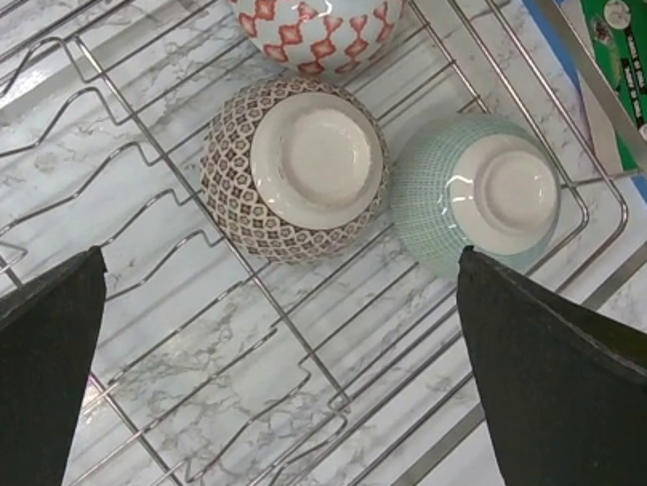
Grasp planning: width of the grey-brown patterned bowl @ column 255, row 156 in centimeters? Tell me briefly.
The width across the grey-brown patterned bowl @ column 255, row 156 works out to 10.5 cm.
